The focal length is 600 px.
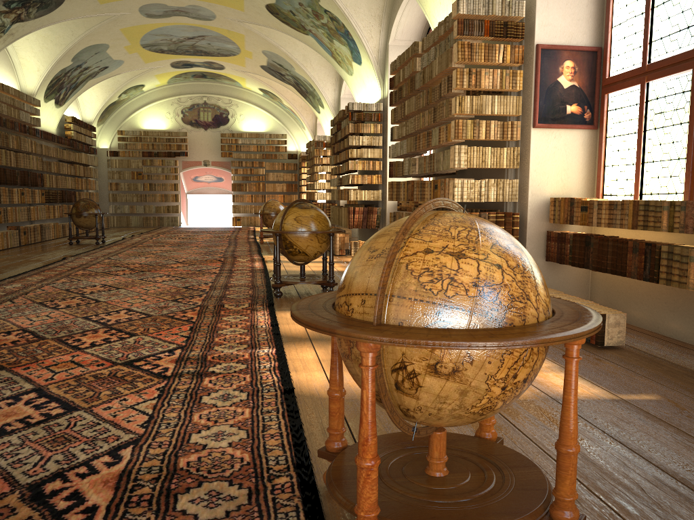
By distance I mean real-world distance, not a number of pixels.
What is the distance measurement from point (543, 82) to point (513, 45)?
593mm

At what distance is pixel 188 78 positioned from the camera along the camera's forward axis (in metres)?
30.3

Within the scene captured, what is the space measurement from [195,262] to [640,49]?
9.70 m

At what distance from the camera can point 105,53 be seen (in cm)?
2253

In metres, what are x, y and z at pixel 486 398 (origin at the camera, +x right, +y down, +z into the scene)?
(0.52, 0.47, 2.23)

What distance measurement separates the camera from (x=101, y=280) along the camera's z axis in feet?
33.9

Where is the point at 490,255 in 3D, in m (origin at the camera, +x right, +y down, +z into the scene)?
(0.53, -0.06, 2.22)

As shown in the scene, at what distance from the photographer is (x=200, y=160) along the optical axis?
104 feet

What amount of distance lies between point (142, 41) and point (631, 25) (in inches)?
788

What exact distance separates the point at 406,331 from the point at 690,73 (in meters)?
5.52

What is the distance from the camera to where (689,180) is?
5.94 m

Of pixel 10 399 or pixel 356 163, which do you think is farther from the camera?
pixel 356 163

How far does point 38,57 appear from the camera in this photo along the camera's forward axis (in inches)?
799

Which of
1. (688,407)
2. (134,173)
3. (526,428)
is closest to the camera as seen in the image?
(526,428)

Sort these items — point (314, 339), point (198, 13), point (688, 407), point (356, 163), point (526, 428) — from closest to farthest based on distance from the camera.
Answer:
point (526, 428), point (688, 407), point (314, 339), point (356, 163), point (198, 13)

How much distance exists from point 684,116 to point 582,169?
1623 mm

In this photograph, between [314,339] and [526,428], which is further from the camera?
[314,339]

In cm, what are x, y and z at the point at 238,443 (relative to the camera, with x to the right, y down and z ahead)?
(-63, 99, 348)

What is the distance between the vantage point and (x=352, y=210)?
15.1 meters

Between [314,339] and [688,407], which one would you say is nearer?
[688,407]

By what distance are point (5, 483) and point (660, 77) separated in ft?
22.2

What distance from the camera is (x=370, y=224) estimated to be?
15.3 metres

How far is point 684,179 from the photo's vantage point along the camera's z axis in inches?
236
